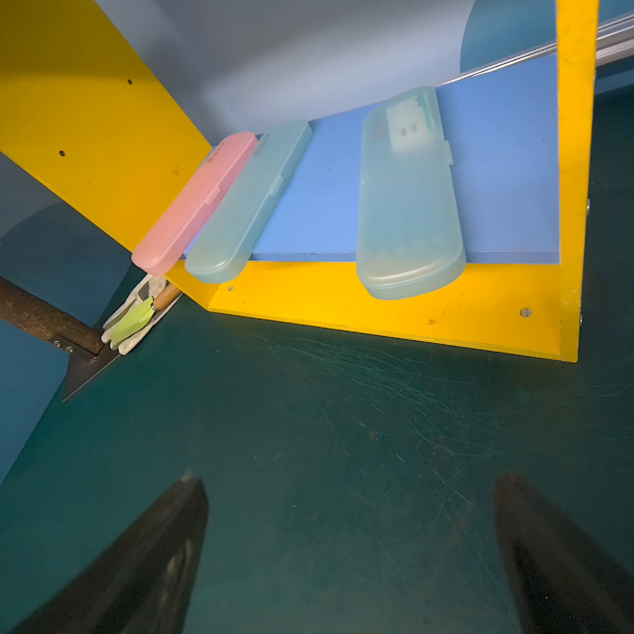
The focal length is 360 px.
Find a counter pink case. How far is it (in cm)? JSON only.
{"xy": [177, 227], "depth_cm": 42.4}
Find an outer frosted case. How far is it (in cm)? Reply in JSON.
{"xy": [409, 254], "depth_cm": 24.3}
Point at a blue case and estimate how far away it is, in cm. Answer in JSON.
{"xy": [222, 249], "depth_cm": 35.4}
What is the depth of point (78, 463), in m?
0.53
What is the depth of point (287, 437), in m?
0.39
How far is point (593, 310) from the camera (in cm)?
32.6
